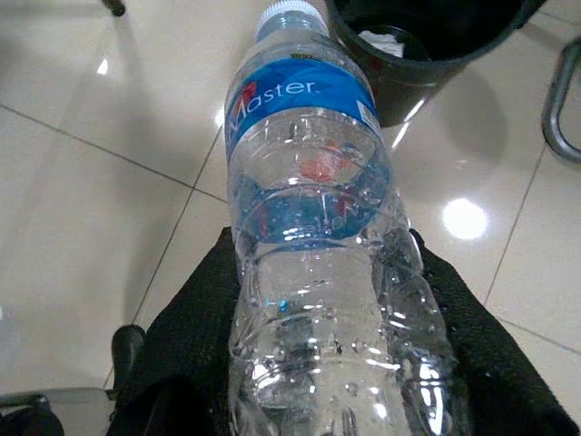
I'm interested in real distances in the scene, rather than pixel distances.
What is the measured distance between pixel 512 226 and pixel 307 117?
2.236ft

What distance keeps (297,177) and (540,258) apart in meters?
0.72

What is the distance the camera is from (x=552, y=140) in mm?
645

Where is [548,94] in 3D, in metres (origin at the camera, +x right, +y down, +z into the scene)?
(0.456, -0.212, 0.648)

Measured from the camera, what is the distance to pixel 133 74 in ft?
2.29

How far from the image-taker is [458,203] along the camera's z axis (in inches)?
26.13

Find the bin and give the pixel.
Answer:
(436,37)

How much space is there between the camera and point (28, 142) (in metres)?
0.70

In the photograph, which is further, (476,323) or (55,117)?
(55,117)

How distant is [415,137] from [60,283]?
27.39 inches

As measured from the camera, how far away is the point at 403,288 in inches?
2.67

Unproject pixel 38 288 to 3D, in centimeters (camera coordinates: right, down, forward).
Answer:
(-45.2, 13.3, 65.6)

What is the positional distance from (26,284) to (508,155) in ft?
2.94

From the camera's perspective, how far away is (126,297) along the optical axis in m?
0.65

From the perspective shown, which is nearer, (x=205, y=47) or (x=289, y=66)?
(x=289, y=66)

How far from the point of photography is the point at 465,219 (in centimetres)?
66.1

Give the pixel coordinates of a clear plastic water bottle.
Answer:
[318,228]

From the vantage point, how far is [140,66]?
2.292ft

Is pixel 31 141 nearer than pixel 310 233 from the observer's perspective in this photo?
No
